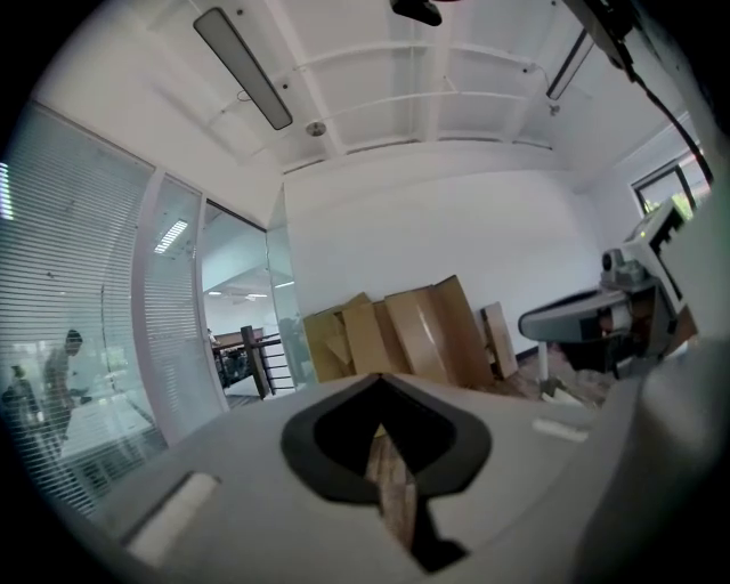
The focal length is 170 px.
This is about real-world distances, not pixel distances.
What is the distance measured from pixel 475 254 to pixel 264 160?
2.891 meters

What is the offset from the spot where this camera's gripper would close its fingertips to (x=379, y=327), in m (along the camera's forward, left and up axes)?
(1.394, -0.062, -0.309)

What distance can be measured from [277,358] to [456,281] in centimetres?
255.0

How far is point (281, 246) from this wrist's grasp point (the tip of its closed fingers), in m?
1.416

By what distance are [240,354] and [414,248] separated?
4.112 metres

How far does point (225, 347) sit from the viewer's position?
2.865m

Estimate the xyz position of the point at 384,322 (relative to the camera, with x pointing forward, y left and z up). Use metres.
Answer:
(1.528, -0.122, -0.316)

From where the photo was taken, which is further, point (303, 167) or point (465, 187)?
point (303, 167)

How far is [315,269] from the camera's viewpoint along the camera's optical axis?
75.68 inches

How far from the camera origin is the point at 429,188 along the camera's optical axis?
186.6cm

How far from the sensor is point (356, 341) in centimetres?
146.8

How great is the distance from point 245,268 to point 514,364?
371.8 centimetres

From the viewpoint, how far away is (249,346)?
7.101ft

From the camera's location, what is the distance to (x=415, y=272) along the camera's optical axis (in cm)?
174.6

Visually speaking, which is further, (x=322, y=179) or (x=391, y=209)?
(x=322, y=179)

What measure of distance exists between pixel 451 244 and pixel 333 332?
5.013ft

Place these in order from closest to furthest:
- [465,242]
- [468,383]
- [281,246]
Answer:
[281,246]
[468,383]
[465,242]

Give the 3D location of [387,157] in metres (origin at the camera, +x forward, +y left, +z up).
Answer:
(2.079, -0.221, 1.830)

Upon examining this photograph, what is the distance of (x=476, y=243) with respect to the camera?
168.4 cm

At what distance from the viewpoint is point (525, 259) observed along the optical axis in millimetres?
1582

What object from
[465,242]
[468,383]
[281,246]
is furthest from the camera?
[465,242]

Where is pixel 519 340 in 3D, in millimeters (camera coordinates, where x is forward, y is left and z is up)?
(1497, -1628, -586)

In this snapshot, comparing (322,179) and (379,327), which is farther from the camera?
(322,179)

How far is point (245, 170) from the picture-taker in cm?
142.3

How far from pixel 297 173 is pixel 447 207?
225.3 centimetres

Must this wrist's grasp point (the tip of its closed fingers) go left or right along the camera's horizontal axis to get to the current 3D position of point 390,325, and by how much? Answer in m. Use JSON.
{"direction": "right", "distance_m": 0.165}

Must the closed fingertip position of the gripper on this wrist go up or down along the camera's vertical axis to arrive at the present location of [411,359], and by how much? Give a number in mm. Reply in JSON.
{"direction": "down", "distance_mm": 535}
